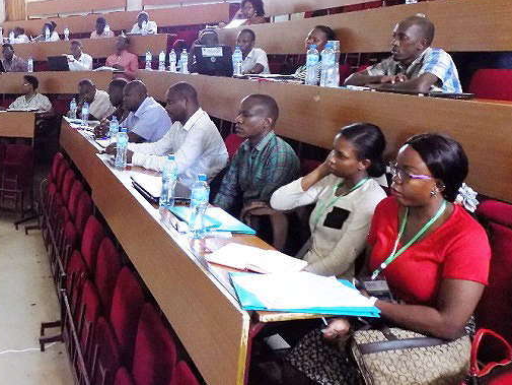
Could you tell me how long the eyeglasses @ <406, 174> is in the real world? Answer: The actual length of the eyeglasses @ <406, 174> is close to 0.12 meters.
I'm about to grab the plastic water bottle @ <199, 206>. How wide is it? Answer: The true width of the plastic water bottle @ <199, 206> is 0.06 meters.
Please tell me how long the white paper on desk @ <301, 291> is. Answer: The span of the white paper on desk @ <301, 291> along its longest direction is 0.34 meters.
